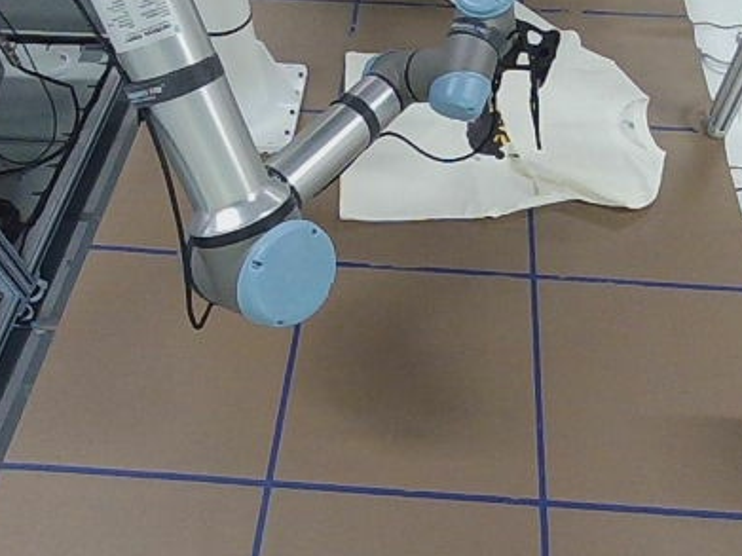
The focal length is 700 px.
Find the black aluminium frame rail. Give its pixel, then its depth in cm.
(69, 135), 245.4 cm
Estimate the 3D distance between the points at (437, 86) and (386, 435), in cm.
51.4
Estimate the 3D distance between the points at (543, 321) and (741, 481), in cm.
37.7
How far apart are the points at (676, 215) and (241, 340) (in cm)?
82.9
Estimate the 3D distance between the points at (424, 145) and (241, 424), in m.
0.670
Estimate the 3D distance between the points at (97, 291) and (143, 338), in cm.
13.8
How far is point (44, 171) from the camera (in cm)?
235.8
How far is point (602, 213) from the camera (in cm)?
132.0
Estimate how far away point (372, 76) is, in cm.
98.9
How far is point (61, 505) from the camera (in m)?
1.006
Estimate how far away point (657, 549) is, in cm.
97.1
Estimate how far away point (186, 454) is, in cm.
105.0
